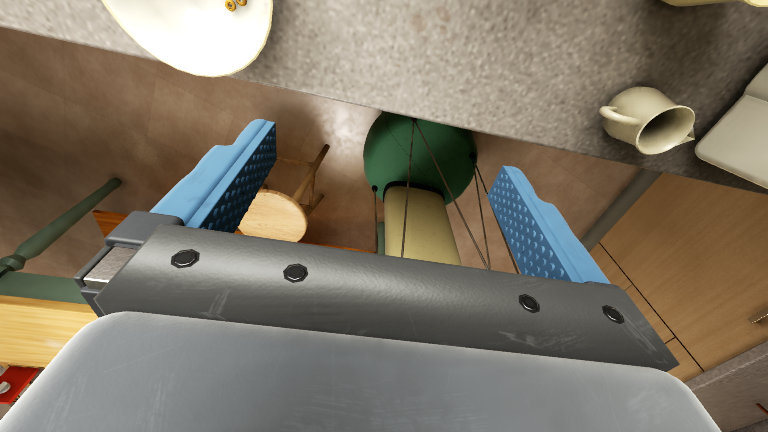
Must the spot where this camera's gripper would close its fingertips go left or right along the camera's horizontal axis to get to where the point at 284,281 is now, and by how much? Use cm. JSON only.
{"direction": "left", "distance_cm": 2.2}

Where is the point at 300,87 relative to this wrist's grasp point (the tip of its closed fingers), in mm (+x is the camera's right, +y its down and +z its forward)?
(-128, -165, 297)

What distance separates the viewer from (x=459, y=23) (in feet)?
1.304

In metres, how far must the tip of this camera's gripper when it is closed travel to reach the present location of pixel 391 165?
1.190

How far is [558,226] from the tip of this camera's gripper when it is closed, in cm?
7.9

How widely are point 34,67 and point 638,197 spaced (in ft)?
9.481

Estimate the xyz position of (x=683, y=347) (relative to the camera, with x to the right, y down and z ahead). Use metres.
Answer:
(1.239, 0.544, 1.239)

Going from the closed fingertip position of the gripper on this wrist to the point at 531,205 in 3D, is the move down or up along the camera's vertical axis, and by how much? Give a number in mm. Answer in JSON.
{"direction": "down", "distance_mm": 23}

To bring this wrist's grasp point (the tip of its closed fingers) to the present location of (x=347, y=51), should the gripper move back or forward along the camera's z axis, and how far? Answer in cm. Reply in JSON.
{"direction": "forward", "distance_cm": 26.7}

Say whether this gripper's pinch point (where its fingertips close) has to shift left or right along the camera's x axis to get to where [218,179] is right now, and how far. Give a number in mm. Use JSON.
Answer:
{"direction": "left", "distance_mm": 57}

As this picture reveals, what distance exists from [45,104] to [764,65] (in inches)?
90.69

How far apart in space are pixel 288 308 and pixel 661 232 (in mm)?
1878

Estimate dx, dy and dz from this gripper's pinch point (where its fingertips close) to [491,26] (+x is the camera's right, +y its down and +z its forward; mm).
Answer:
(140, -226, 250)

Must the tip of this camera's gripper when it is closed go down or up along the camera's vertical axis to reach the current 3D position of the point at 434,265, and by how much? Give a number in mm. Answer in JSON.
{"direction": "down", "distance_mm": 38}

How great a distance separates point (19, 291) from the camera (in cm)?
106.7

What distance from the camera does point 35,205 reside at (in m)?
1.718

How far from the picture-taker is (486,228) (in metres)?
1.855

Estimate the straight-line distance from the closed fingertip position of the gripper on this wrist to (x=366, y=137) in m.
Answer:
1.316

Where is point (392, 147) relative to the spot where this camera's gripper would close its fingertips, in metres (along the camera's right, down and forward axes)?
(0.033, -0.263, 1.120)

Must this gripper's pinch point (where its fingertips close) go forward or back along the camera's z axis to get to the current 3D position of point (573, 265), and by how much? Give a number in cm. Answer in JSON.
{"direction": "back", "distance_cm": 5.1}
